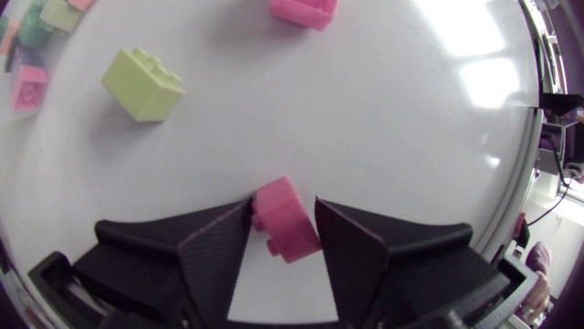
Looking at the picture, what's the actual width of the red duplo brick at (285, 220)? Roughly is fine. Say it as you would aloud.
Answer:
Two centimetres
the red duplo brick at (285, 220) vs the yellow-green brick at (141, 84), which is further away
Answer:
The red duplo brick
